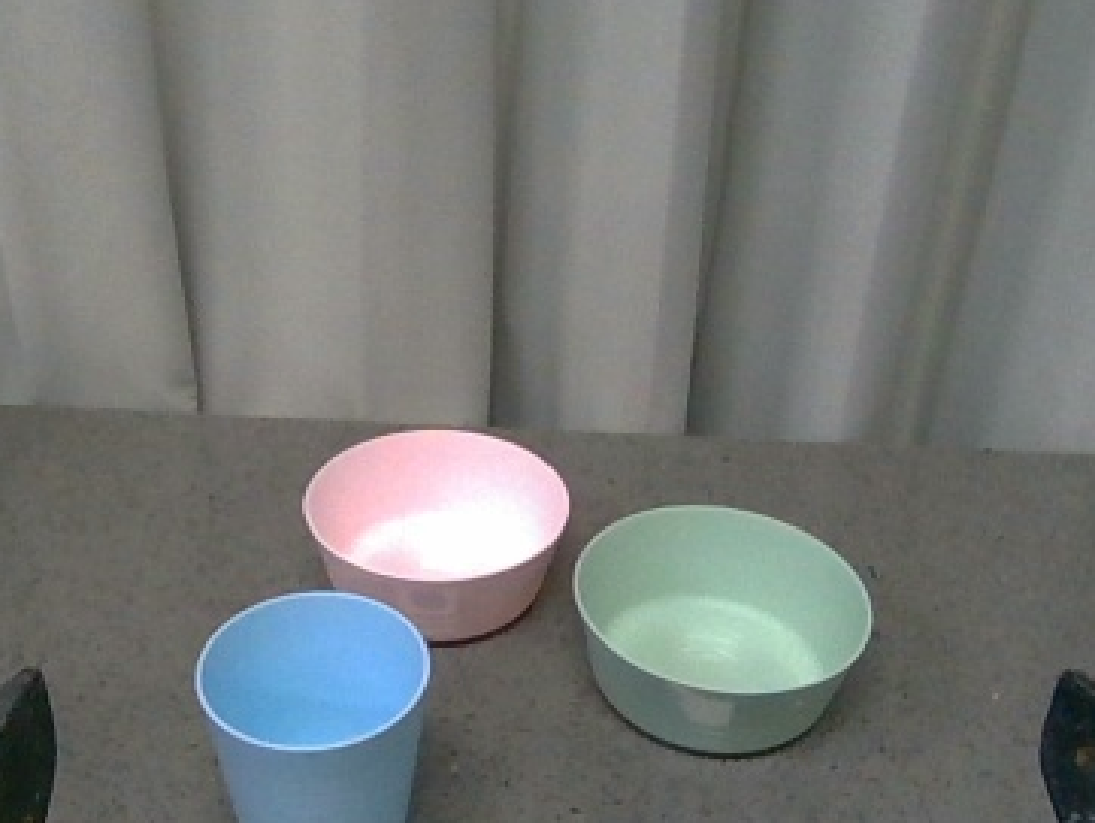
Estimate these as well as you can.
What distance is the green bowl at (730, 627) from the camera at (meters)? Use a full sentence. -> The camera sees the green bowl at (730, 627) at a depth of 0.536 m.
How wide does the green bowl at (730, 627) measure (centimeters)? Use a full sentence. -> The green bowl at (730, 627) is roughly 11.6 cm across.
